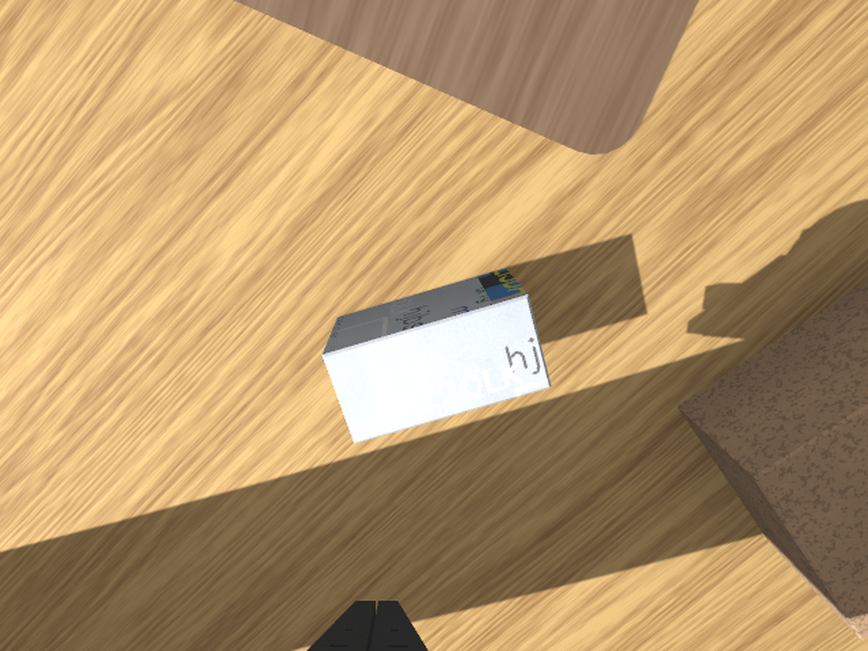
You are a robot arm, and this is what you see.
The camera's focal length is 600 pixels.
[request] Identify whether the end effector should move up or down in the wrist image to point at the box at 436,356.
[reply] up
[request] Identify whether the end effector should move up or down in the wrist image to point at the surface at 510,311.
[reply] up
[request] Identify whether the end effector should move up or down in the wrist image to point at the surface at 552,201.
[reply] up
